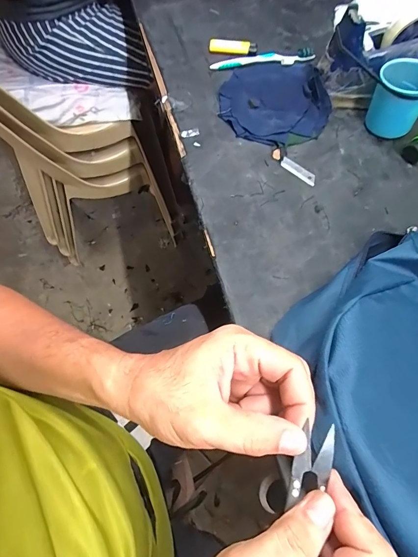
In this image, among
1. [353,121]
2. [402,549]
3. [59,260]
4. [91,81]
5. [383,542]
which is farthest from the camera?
[59,260]

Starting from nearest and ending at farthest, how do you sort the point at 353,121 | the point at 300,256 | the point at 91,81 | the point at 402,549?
the point at 402,549 < the point at 300,256 < the point at 353,121 < the point at 91,81

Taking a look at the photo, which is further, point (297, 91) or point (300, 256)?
point (297, 91)

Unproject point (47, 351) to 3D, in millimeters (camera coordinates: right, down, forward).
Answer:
(-133, 60, 284)

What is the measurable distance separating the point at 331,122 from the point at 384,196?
146 mm

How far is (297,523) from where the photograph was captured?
19.3cm

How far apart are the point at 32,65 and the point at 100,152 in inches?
8.56

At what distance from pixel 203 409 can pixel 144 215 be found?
1.295 m

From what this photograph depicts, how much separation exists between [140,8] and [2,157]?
3.965ft

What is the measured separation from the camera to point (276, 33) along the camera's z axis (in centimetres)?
61.1

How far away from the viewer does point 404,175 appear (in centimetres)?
50.1

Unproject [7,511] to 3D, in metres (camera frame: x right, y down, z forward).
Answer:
(-0.130, 0.150, 0.222)

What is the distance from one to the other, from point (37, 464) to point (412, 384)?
31.7cm

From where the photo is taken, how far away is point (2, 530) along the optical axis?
213 millimetres

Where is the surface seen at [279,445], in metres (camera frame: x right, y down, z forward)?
(0.042, 0.100, 0.205)

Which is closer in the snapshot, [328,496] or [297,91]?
[328,496]

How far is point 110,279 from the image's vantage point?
4.299 ft

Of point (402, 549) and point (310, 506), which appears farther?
point (402, 549)

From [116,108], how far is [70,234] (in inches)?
19.38

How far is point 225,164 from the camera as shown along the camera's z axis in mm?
504

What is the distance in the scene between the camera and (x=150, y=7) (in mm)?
633

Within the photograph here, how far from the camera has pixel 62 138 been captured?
0.788 m

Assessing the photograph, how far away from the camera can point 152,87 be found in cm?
80.7
